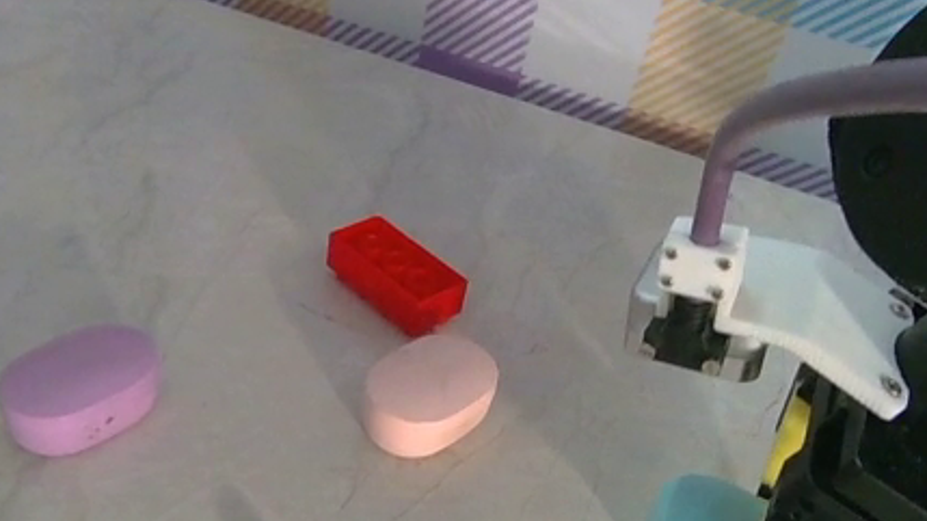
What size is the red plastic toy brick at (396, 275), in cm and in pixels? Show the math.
Real span ~ 7.0 cm
Opposite edges: (336, 229), (452, 319)
Span in pixels = sqrt((452 - 336)**2 + (319 - 229)**2) = 147 px
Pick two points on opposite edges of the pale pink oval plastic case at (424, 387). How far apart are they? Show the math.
Real span ~ 4.4 cm
Opposite edges: (399, 349), (459, 439)
Span in pixels = sqrt((459 - 399)**2 + (439 - 349)**2) = 108 px
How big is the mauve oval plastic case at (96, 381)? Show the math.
Real span ~ 5.9 cm
Opposite edges: (7, 422), (158, 354)
Span in pixels = sqrt((158 - 7)**2 + (422 - 354)**2) = 166 px
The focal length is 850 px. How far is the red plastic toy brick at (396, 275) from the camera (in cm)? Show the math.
Distance from the camera = focal length * real span / span in pixels = 850 * 7.0 / 147 = 40.5 cm
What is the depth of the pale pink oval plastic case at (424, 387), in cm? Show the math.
Distance from the camera = focal length * real span / span in pixels = 850 * 4.4 / 108 = 34.6 cm
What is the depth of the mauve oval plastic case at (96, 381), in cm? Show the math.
Distance from the camera = focal length * real span / span in pixels = 850 * 5.9 / 166 = 30.2 cm
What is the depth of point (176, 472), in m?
0.31
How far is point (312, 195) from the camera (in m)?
0.47
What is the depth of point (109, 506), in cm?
29.8
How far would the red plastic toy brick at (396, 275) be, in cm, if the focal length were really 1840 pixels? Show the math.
Distance from the camera = focal length * real span / span in pixels = 1840 * 7.0 / 147 = 87.6 cm
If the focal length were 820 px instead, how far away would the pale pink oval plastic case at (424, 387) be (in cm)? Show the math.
Distance from the camera = focal length * real span / span in pixels = 820 * 4.4 / 108 = 33.4 cm
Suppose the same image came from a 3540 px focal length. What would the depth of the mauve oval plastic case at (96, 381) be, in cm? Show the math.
Distance from the camera = focal length * real span / span in pixels = 3540 * 5.9 / 166 = 125.8 cm
